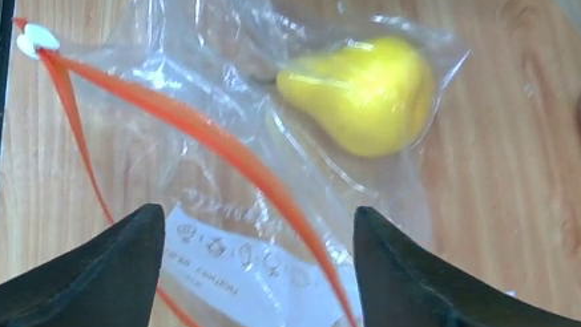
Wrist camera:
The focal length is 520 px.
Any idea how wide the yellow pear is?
Maybe 69 mm.
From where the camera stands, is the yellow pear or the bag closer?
It's the yellow pear.
